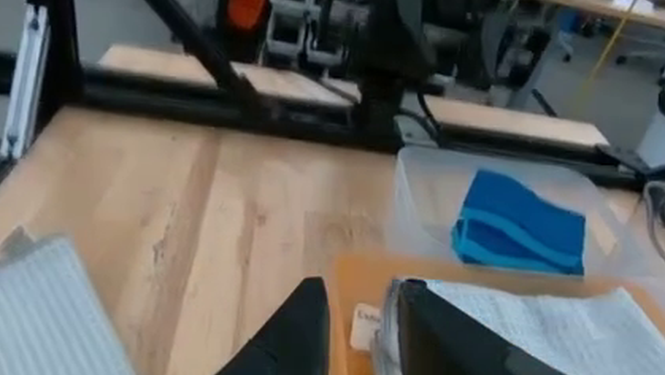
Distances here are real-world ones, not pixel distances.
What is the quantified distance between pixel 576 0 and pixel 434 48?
1969 millimetres

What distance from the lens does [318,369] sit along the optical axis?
0.066m

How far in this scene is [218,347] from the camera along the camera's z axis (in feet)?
1.198

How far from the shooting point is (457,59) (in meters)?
0.412

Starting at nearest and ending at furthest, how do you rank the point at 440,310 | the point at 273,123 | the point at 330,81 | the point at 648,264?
the point at 440,310 → the point at 648,264 → the point at 273,123 → the point at 330,81

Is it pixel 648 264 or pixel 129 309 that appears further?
pixel 648 264

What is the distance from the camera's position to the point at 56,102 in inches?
22.37

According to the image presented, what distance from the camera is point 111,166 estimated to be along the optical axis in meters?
0.511

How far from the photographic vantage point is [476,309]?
34.2cm

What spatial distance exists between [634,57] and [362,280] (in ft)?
15.411

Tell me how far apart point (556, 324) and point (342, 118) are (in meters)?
0.371

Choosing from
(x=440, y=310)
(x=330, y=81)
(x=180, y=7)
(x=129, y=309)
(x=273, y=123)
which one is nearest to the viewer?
(x=440, y=310)

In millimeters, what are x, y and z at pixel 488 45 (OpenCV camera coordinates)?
(119, -108, 400)

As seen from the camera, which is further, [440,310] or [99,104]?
[99,104]

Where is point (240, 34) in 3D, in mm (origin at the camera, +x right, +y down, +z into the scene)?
(-473, -783, 2660)

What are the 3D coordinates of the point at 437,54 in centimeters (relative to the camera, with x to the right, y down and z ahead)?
(8.2, -10.4, 41.0)

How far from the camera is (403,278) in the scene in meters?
0.375

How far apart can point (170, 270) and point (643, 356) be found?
1.150 feet

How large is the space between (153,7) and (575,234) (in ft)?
1.486

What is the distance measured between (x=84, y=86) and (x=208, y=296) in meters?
0.335

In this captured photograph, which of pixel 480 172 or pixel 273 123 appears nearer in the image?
pixel 480 172

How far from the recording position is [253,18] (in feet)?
8.716

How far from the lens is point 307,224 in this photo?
1.631 feet
